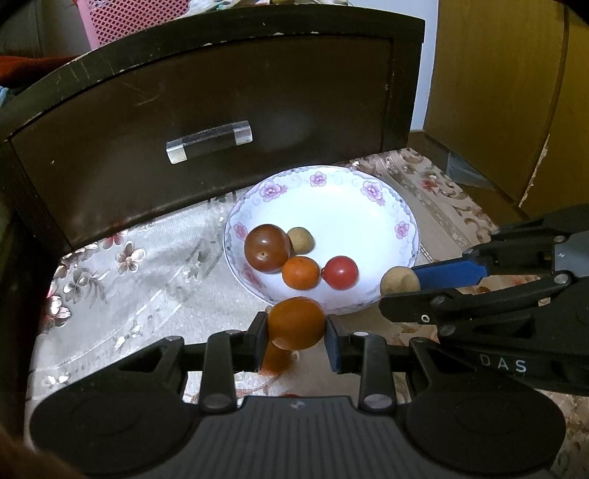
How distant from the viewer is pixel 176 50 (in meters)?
0.181

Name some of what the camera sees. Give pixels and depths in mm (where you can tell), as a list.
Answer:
- small tan fruit [300, 240]: 249 mm
- red cherry tomato [340, 272]: 220 mm
- clear handle [208, 141]
- dark red tomato [267, 248]: 227 mm
- flowered white plate [368, 206]: 287 mm
- orange fruit [296, 322]: 138 mm

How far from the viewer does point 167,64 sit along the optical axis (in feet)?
0.622

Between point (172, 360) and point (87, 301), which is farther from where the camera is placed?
point (87, 301)

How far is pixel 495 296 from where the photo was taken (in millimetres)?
91

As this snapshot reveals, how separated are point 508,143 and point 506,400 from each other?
0.774 meters

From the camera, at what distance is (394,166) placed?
0.351 metres

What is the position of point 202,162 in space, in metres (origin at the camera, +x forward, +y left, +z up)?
(0.283, 0.105, 0.103)

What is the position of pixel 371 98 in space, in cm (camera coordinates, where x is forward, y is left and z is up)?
(29.2, -9.4, 19.4)

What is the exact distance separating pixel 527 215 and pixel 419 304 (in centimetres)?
69.8

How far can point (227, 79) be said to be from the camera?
0.739 ft

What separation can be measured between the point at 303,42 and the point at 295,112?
83 mm

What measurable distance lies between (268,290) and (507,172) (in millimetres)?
737

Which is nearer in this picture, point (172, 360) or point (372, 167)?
point (172, 360)

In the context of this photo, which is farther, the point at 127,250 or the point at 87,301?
the point at 127,250

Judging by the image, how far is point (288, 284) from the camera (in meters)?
0.229

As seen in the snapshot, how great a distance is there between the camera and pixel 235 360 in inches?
3.98

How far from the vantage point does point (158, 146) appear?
0.248m
